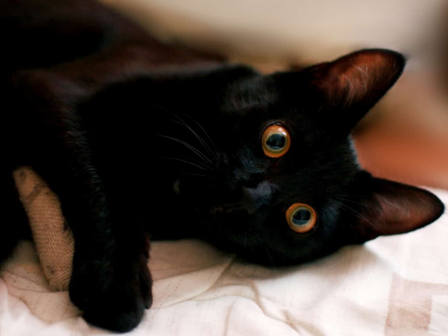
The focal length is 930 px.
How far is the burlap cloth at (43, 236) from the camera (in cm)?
48.9
